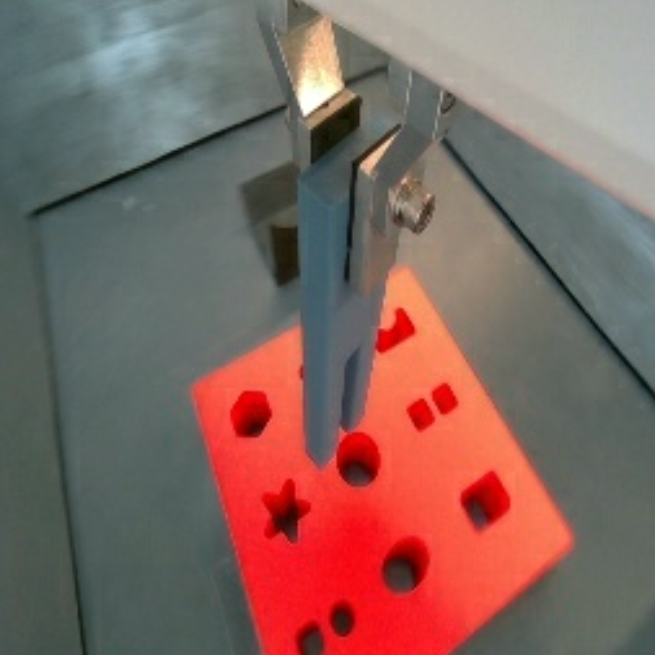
[request] How far is pixel (50, 86) from me, looking through this camera in cm?
[reply] 48.3
[request] Estimate the distance that separates pixel (612, 552) and pixel (270, 444). (in cm)
[reply] 29.8
[request] Depth to pixel (467, 412), please. (in cm)
[reply] 34.7
[request] Which is closer to where the photo was taken from, pixel (270, 444) or pixel (112, 47)?
[reply] pixel (270, 444)
[request] What is the Euclidean distance between pixel (392, 625) and pixel (84, 210) in cm?
[reply] 51.4
[request] What distance separates pixel (612, 552) from the camera in cm?
[reply] 34.5
[request] Identify the one closer to the camera: pixel (392, 625) or pixel (84, 210).
[reply] pixel (392, 625)
